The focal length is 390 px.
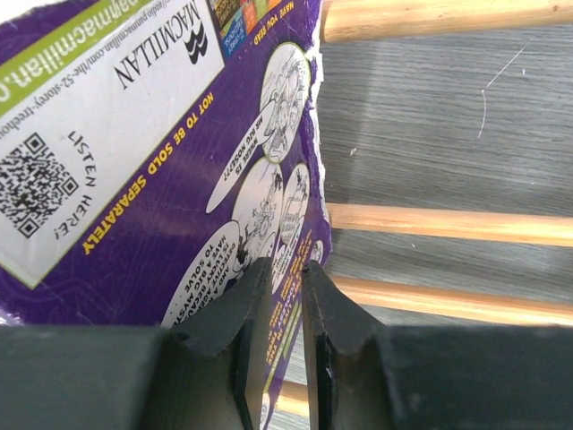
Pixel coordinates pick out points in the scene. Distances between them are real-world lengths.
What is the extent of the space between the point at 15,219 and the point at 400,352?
63 millimetres

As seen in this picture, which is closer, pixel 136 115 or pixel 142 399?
pixel 142 399

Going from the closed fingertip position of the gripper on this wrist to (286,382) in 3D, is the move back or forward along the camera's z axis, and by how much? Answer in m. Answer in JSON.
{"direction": "forward", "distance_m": 0.059}

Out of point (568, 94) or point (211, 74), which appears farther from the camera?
point (568, 94)

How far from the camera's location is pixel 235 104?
11.4cm

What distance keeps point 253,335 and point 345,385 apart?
41 mm

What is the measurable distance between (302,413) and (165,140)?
0.165m

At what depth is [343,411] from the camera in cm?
5.6

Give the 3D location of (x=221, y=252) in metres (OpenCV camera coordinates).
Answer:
(-0.020, 0.012, 0.121)

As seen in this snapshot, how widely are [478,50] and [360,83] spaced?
7.4cm

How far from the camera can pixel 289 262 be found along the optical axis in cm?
17.0

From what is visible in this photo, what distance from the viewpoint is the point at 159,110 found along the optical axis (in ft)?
0.288

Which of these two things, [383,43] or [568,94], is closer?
[568,94]

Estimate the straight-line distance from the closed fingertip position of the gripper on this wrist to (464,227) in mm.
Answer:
113

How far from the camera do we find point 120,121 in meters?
0.079

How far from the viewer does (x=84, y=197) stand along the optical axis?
7.4 centimetres

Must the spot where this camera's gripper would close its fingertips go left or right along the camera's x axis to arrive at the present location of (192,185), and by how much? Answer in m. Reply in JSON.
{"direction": "left", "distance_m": 0.024}

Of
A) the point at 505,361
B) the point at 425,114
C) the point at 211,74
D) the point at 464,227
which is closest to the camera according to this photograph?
the point at 505,361

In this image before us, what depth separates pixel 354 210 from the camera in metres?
0.231

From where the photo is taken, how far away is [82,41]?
6.8 cm

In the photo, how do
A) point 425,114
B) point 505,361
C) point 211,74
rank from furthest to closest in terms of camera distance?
point 425,114 > point 211,74 > point 505,361

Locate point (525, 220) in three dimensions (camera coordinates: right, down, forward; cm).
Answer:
(12.5, 0.3, 19.8)

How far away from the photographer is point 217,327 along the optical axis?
0.081m

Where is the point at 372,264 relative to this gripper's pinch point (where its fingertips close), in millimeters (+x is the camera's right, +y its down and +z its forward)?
(61, 15, 121)

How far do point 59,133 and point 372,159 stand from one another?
0.221 metres

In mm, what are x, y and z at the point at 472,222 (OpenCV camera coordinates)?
(100, 4, 206)

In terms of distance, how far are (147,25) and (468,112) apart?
0.709ft
